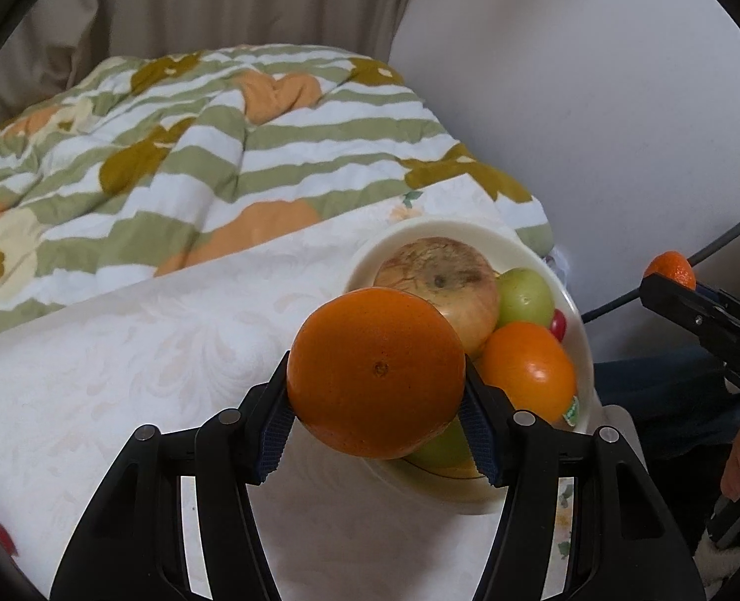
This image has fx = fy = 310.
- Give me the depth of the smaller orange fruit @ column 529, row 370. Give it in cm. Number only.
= 12
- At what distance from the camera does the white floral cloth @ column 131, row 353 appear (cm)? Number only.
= 15
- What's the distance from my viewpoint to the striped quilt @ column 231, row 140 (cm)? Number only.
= 45
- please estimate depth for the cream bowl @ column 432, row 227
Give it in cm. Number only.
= 21
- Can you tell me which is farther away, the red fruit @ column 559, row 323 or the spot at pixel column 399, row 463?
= red fruit @ column 559, row 323
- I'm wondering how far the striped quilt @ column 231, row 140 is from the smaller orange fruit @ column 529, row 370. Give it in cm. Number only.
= 56
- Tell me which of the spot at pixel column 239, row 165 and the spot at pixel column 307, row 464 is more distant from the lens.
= spot at pixel column 239, row 165
